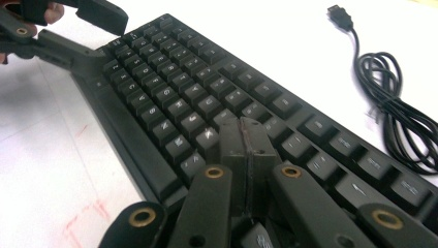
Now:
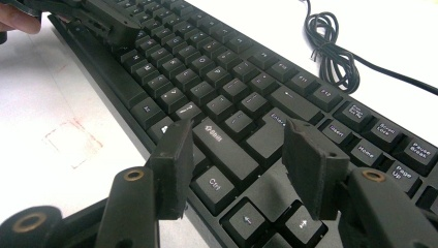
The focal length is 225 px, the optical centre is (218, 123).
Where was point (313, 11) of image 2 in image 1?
[363, 48]
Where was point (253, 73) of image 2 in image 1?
[308, 153]
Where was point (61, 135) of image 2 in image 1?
[84, 226]
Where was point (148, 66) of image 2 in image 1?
[179, 140]
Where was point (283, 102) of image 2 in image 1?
[354, 202]
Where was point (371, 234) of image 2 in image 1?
on the gripper
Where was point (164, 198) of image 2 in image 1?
on the gripper
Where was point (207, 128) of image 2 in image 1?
[259, 241]
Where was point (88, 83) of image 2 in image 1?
[111, 150]
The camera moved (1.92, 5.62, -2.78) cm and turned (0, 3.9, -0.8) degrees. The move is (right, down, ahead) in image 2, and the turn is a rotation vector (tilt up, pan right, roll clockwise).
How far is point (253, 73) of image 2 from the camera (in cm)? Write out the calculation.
Same point in image 1: (308, 153)
Lens distortion: small
Without the rotation = (308, 153) rotated by (0, -3.9, 0.8) degrees = (290, 153)
Disparity in y = 153 - 73 = 80 px
Pixels from centre = 153 - 123 = 30 px
Depth = (focal length × move down - pixels from centre × move ahead) / disparity = (225 × 5.62 - 30 × (-2.78)) / 80 = (1264.5 - (-83.4)) / 80 = 1347.9 / 80 = 16.8 cm
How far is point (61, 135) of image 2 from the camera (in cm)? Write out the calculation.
Same point in image 1: (84, 226)
Lens distortion: small
Without the rotation = (84, 226) rotated by (0, -3.9, 0.8) degrees = (61, 229)
Disparity in y = 229 - 135 = 94 px
Pixels from centre = 229 - 123 = 106 px
Depth = (focal length × move down - pixels from centre × move ahead) / disparity = (225 × 5.62 - 106 × (-2.78)) / 94 = (1264.5 - (-294.68)) / 94 = 1559.18 / 94 = 16.6 cm
